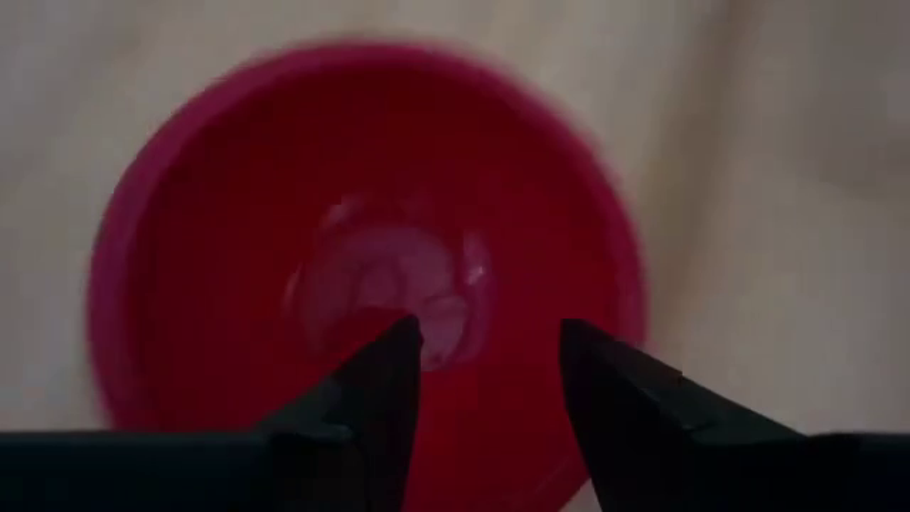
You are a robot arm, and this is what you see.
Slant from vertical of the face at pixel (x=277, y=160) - 46°
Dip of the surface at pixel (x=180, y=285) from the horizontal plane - 56°
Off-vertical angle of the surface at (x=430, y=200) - 62°
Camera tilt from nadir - 14°
